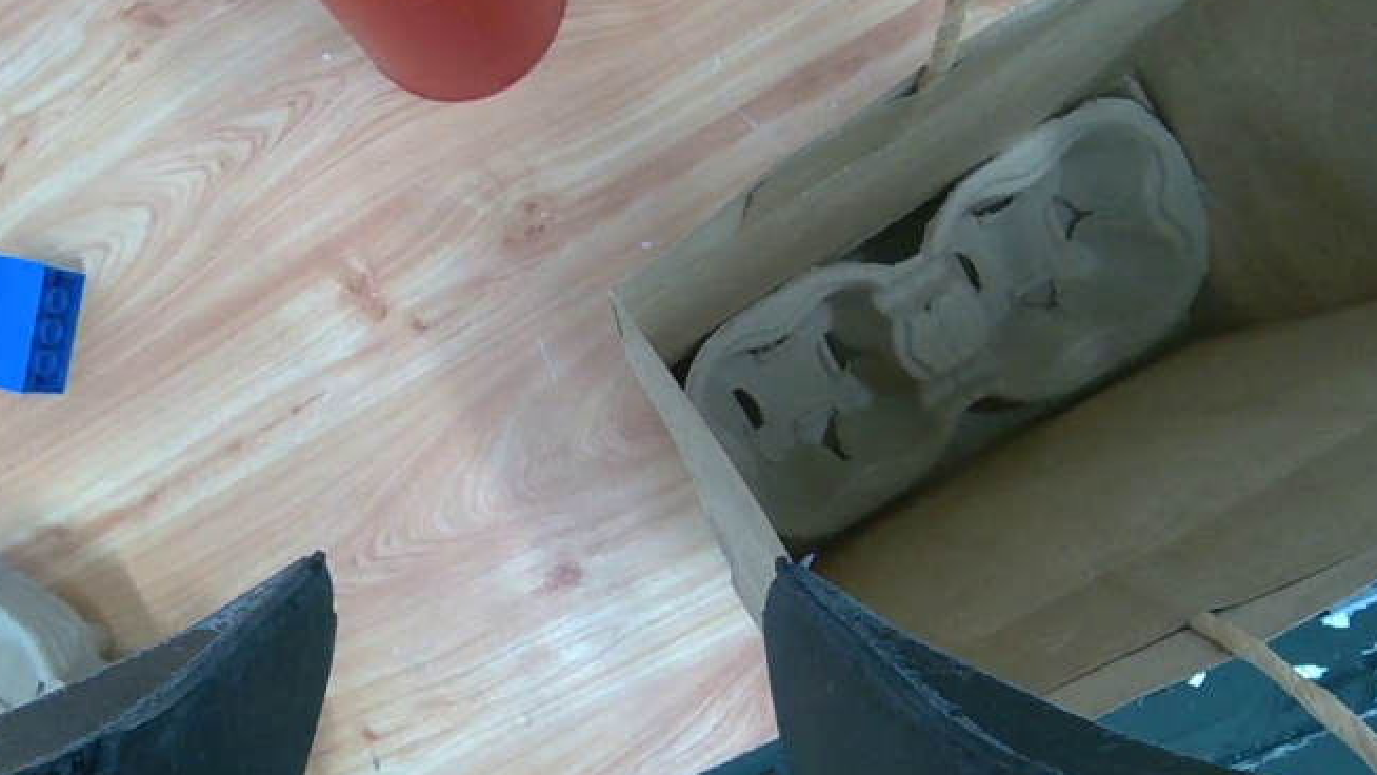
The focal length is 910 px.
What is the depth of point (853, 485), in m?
0.399
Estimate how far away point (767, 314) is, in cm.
35.3
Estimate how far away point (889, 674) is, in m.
0.096
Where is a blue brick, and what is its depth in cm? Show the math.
Pixel: (24, 297)
Opposite edges: (7, 387), (30, 261)
Apparent size = √((30 - 7)² + (387 - 261)²) = 128 px
True size ≈ 6.3 cm
Depth = focal length · true size / apparent size = 910 · 6.3 / 128 = 44.8 cm
